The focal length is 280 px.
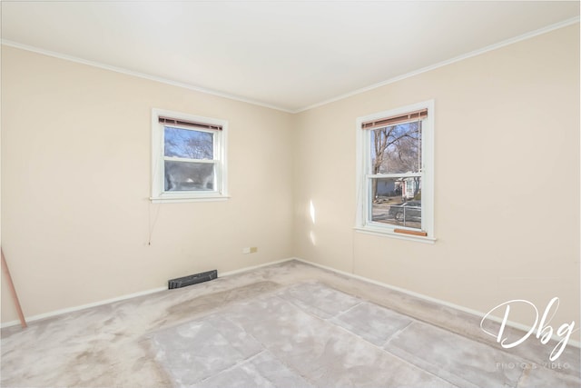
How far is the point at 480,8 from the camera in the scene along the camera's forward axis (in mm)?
2016

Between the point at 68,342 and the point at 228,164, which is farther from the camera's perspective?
the point at 228,164

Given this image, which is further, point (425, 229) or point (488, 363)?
point (425, 229)

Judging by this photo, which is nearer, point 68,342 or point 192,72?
point 68,342

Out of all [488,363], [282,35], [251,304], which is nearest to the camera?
[488,363]

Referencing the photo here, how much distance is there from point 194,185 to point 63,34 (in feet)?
6.32

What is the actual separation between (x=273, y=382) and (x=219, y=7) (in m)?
2.57

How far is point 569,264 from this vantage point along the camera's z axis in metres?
2.18

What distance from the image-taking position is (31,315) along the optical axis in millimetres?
2568

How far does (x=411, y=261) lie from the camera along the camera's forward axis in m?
3.15

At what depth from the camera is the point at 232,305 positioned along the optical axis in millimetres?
2869

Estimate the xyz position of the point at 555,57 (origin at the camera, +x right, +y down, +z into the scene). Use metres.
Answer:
(2.12, -1.09, 2.23)

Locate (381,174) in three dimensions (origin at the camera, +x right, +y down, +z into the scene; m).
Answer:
(1.15, -0.24, 3.51)

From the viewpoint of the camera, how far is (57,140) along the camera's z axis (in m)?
2.69

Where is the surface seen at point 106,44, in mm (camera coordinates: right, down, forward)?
(-1661, -1345, 2514)

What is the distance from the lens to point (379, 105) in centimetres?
344

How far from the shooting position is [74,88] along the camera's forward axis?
277 cm

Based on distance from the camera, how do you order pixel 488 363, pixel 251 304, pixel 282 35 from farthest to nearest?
pixel 251 304, pixel 282 35, pixel 488 363

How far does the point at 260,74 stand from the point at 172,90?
112 cm

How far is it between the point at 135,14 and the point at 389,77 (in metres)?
2.60

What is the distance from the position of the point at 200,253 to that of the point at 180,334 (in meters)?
1.44

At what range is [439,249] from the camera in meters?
2.92

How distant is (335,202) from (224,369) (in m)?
2.64
